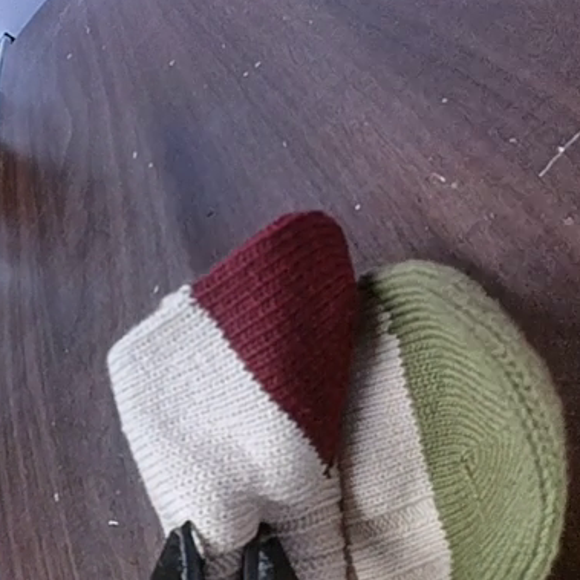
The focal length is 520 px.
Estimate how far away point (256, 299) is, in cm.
8.1
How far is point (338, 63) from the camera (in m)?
0.145
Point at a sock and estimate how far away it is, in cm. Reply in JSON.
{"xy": [231, 380], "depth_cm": 8.1}
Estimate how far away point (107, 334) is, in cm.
17.4
